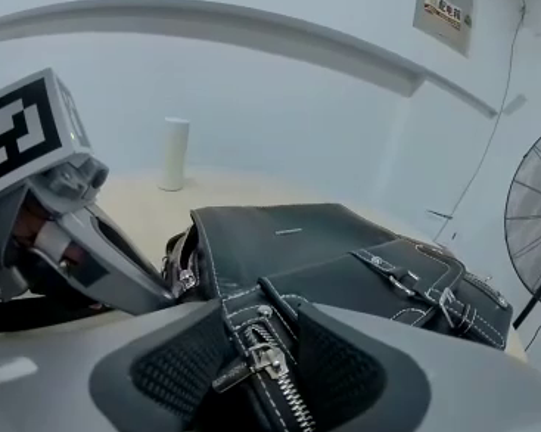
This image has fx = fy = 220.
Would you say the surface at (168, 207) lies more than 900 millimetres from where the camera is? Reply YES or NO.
NO
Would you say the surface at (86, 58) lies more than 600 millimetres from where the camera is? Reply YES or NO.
YES
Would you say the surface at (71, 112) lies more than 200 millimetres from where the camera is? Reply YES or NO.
NO
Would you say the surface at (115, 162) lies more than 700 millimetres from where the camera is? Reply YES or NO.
YES
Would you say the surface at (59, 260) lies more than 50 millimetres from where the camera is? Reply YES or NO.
YES
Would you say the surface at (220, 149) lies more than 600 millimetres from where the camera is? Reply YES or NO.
YES
